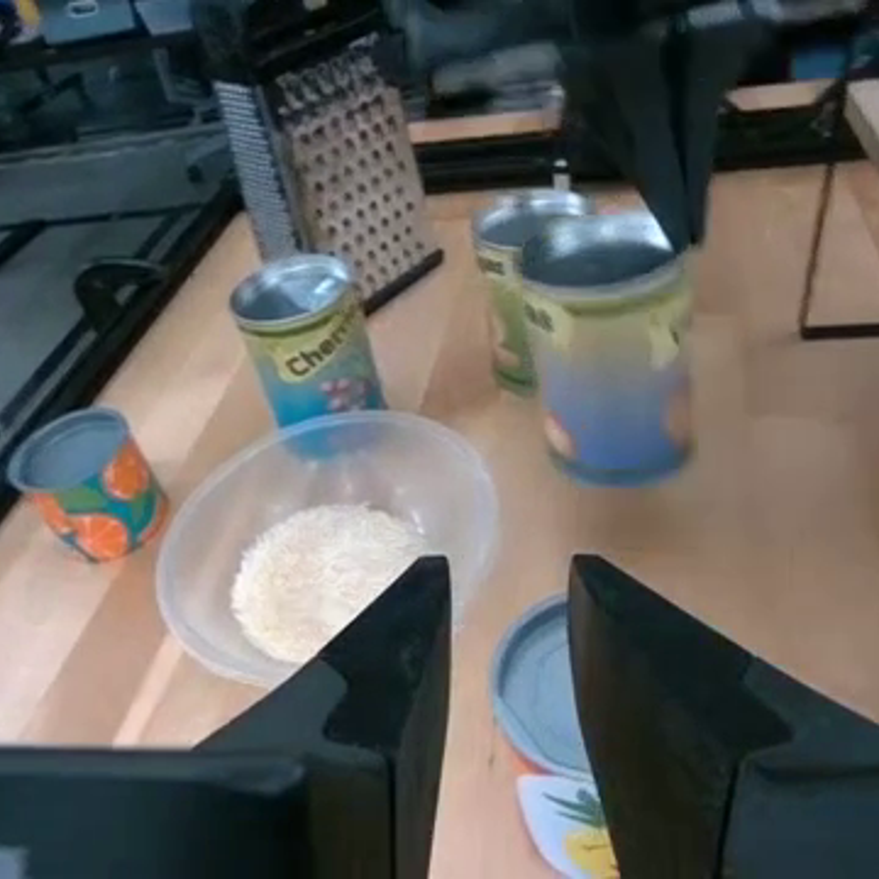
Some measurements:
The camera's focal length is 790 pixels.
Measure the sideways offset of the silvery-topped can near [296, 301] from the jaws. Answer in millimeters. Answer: left: 84
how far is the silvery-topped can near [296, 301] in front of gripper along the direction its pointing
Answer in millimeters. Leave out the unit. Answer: 332
